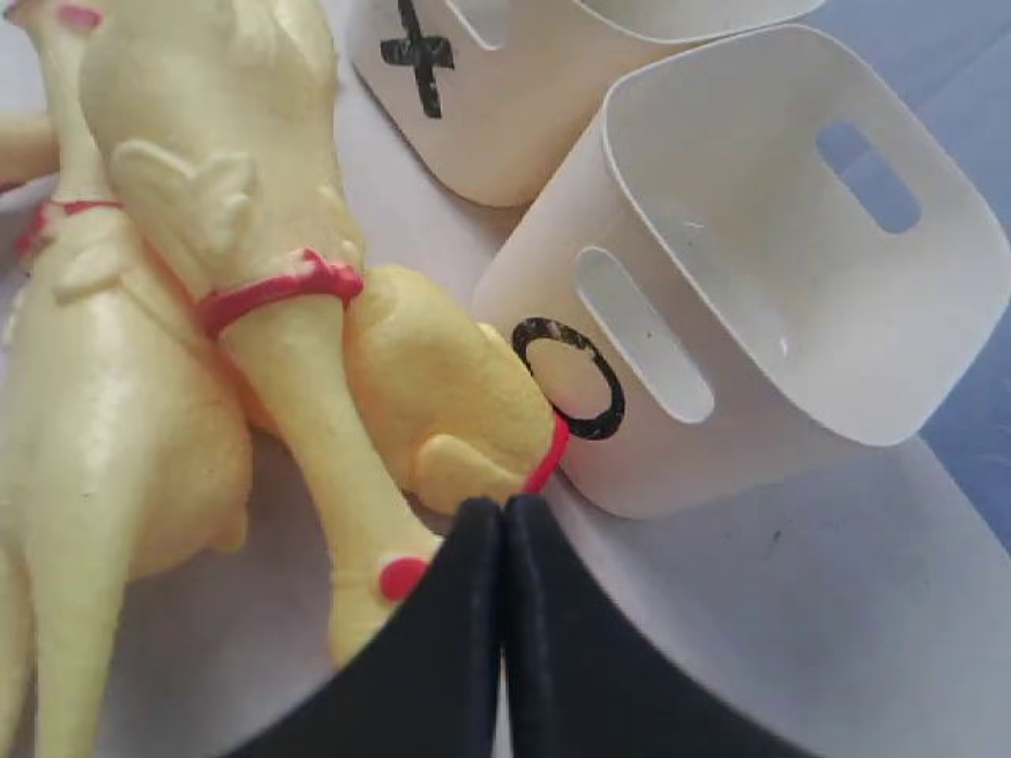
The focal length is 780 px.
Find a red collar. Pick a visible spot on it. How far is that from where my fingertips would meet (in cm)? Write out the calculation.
Where the fingertips would meet: pixel (513, 563), depth ≈ 12.0 cm
Red collar: pixel (327, 277), depth ≈ 24.7 cm
Forward = object depth − fingertip depth = 24.7 − 12.0 = 12.7 cm
Right of the fingertips ≈ -5.7 cm
Down from the fingertips ≈ -5.5 cm
Straight-line distance = √(forward² + right² + down²) = √(12.7² + (-5.7)² + (-5.5)²) = 15.0 cm
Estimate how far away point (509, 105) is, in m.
0.381
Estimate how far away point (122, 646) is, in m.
0.271
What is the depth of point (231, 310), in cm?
23.8
